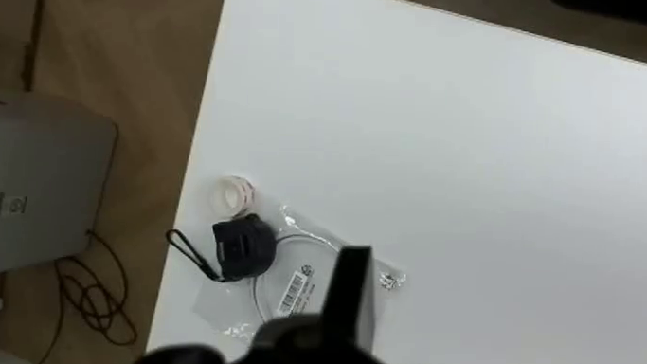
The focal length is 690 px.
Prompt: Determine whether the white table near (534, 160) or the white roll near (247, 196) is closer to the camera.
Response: the white table

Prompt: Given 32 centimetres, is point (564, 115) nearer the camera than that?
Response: no

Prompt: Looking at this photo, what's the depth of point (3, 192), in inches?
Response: 61.6 inches

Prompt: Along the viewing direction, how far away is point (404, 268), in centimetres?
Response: 69.6 centimetres

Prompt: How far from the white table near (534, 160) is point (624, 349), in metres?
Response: 0.196 metres

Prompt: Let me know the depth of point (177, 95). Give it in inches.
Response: 68.8 inches

